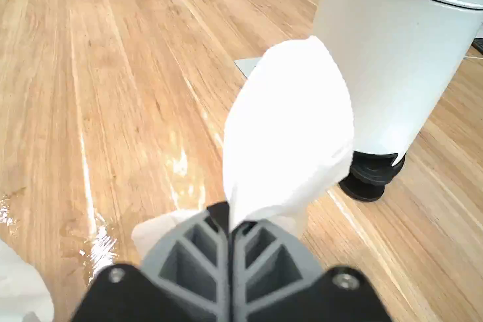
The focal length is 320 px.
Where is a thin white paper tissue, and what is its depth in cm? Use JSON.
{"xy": [288, 145], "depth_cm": 12.1}
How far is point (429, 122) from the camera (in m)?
0.517
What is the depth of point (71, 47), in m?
0.556
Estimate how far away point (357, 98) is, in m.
0.329
